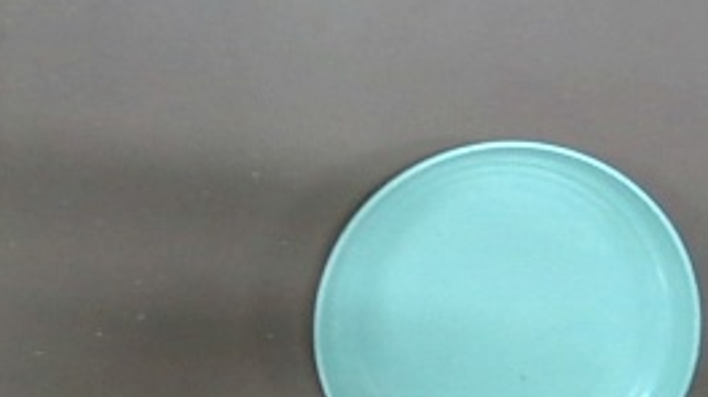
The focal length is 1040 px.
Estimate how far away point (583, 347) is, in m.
0.554
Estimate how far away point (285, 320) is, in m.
0.560
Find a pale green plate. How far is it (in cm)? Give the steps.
Location: (505, 323)
Opposite edges: (315, 327), (698, 327)
Apparent span = 698 - 315 = 383 px
Physical span ≈ 20.0 cm
Distance from the camera = focal length · physical span / apparent span = 1040 · 20.0 / 383 = 54.3 cm
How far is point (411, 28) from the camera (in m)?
0.544
